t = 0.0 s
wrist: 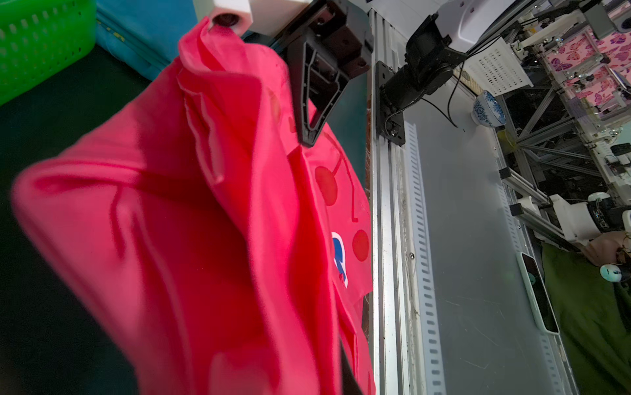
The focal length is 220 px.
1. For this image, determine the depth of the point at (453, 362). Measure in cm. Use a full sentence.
Along the camera's viewing axis, the point at (453, 362) is 32.0 cm out.
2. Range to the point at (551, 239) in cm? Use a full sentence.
Along the camera's viewing axis, the point at (551, 239) is 67.5 cm out.
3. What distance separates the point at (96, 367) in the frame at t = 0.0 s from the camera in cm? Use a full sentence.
The estimated depth of the point at (96, 367) in the frame at t = 0.0 s from the camera is 15.4 cm.
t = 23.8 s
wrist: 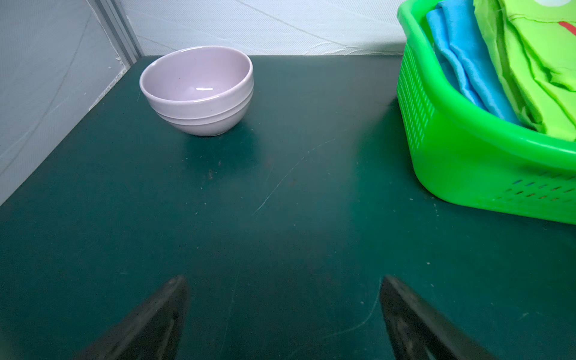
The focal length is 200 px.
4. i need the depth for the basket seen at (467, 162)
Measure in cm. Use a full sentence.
In this image, the depth of the basket seen at (467, 162) is roughly 14.5 cm.
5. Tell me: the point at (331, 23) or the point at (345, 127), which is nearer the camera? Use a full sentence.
Of the point at (331, 23) and the point at (345, 127), nearest the camera position is the point at (345, 127).
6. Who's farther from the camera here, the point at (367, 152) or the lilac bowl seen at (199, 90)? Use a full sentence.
Of the point at (367, 152) and the lilac bowl seen at (199, 90), the more distant from the viewpoint is the lilac bowl seen at (199, 90).
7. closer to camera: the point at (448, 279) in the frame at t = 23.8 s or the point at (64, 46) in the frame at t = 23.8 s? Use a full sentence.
In the depth comparison of the point at (448, 279) in the frame at t = 23.8 s and the point at (64, 46) in the frame at t = 23.8 s, the closer one is the point at (448, 279) in the frame at t = 23.8 s.
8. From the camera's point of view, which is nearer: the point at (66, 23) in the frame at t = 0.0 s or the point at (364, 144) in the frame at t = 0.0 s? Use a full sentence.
Between the point at (66, 23) in the frame at t = 0.0 s and the point at (364, 144) in the frame at t = 0.0 s, the one more in the foreground is the point at (66, 23) in the frame at t = 0.0 s.
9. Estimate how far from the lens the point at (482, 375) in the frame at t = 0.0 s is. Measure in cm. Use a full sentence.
The point at (482, 375) in the frame at t = 0.0 s sits 34.0 cm from the camera.
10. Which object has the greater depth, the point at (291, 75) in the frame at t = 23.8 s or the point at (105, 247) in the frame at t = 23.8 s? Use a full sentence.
Of the point at (291, 75) in the frame at t = 23.8 s and the point at (105, 247) in the frame at t = 23.8 s, the one sitting further away is the point at (291, 75) in the frame at t = 23.8 s.
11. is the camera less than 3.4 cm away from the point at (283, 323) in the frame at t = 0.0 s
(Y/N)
N
